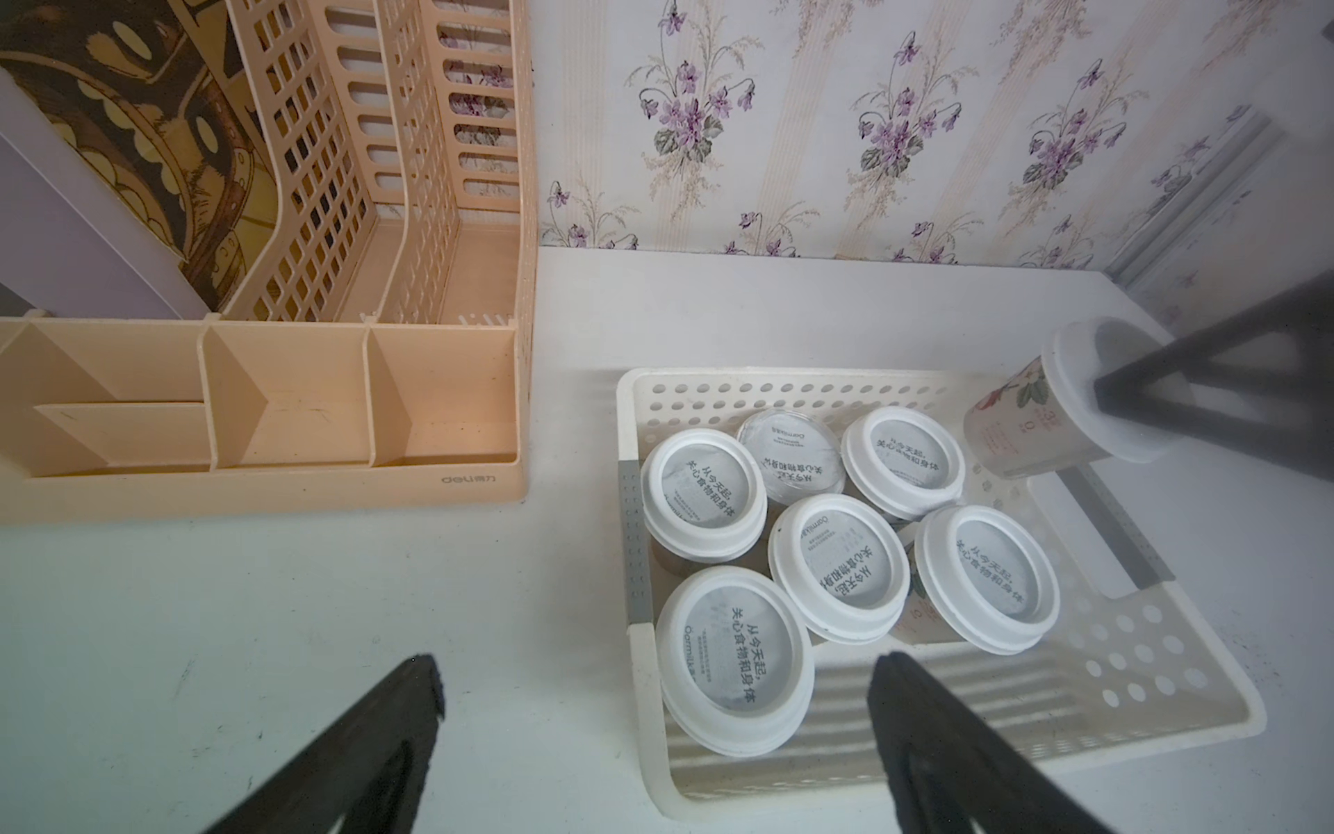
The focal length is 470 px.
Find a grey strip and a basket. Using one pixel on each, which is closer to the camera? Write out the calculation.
Grey strip: pixel (632, 508), depth ~ 23.2 cm
Basket: pixel (1132, 684), depth ~ 26.1 cm
Depths: 23.2 < 26.1
Closer to the camera: grey strip
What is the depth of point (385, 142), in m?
0.43
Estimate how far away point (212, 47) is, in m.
0.29
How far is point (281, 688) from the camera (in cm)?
23.9
